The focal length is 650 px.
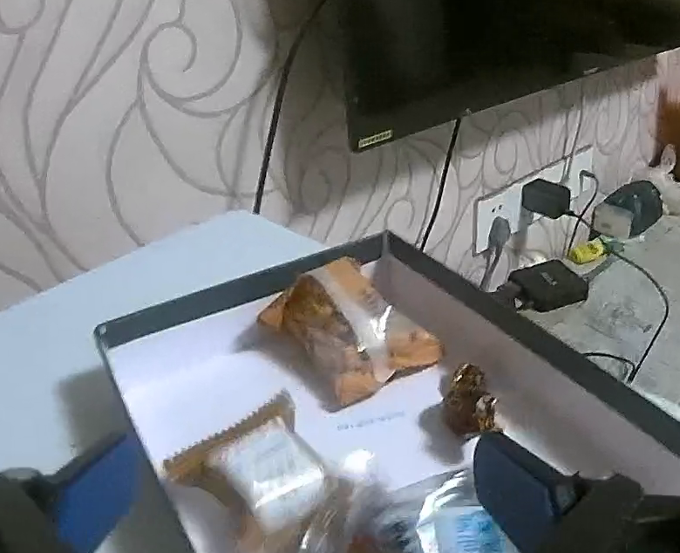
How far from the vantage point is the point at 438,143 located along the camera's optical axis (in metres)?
0.826

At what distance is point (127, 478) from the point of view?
124 mm

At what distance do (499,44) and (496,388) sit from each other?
54.0cm

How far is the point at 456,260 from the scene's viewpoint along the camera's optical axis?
0.945m

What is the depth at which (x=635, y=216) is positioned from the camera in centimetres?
116.3

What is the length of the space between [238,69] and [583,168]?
2.434 ft

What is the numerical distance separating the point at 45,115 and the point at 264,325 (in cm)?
30.2

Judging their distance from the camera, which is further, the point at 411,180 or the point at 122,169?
the point at 411,180

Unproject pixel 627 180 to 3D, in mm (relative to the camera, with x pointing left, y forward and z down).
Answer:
(-615, 1277, -204)

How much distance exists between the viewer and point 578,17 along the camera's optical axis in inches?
32.03

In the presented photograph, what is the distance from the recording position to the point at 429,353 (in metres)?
0.322

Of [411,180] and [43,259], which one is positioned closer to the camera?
[43,259]

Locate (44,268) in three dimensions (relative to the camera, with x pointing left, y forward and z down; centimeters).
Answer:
(26.7, 54.2, -0.8)

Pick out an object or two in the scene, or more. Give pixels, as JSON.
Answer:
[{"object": "pale blue label", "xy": [458, 535]}]

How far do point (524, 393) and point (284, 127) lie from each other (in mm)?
451

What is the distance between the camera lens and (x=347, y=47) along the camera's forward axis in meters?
0.576

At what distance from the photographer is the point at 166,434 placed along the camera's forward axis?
28.9cm

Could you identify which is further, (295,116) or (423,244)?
(423,244)
